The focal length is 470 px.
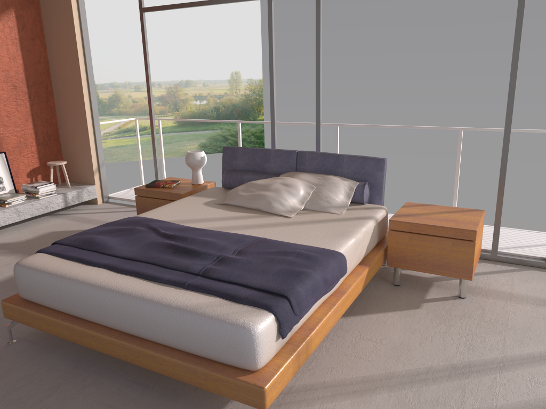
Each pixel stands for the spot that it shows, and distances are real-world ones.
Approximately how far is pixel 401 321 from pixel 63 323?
7.11 ft

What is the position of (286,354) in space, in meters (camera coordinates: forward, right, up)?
(2.38, 0.07, -0.76)

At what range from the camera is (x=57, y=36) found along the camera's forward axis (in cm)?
599

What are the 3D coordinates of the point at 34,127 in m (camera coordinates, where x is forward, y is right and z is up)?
(6.11, -3.08, 1.00)

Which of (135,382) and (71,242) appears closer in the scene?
(135,382)

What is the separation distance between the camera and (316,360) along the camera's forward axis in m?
2.85

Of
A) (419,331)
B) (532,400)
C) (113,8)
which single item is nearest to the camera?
(532,400)

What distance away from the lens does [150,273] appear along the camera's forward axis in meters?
2.69

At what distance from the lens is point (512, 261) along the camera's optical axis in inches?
163

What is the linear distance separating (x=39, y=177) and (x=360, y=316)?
484 centimetres

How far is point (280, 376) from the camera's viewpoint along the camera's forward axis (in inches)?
88.8

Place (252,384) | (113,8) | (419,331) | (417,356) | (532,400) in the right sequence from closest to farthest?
(252,384) → (532,400) → (417,356) → (419,331) → (113,8)

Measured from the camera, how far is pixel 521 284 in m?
3.76

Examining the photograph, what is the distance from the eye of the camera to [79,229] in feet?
17.7

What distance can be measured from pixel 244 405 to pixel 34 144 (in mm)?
5036

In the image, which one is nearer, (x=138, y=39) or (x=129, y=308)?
(x=129, y=308)

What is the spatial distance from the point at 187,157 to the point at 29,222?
2348 mm

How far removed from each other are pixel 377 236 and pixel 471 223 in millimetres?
692

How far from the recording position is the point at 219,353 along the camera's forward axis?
2271 mm

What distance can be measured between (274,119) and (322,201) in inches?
54.7

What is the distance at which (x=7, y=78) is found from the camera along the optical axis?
18.8 ft

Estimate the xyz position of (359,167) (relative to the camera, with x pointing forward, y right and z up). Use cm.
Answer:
(415, 76, 32)
